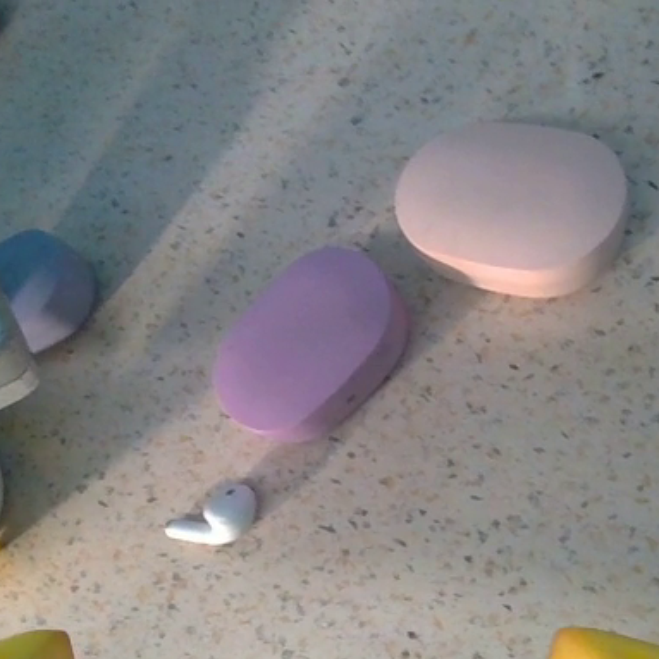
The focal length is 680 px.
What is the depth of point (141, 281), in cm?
25.2
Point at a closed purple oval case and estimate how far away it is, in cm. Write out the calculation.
Location: (312, 338)
Edge pixels: (237, 422), (385, 275)
Apparent span = sqrt((385 - 237)**2 + (422 - 275)**2) = 209 px
True span ~ 5.7 cm
Distance from the camera = focal length * true span / apparent span = 680 * 5.7 / 209 = 18.5 cm
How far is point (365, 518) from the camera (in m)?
0.20
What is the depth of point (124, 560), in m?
0.23
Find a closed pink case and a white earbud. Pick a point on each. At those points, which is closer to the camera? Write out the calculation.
Closed pink case: at (513, 205), depth ~ 17.0 cm
White earbud: at (215, 513), depth ~ 20.4 cm
Compare the depths: 17.0 < 20.4
Answer: closed pink case
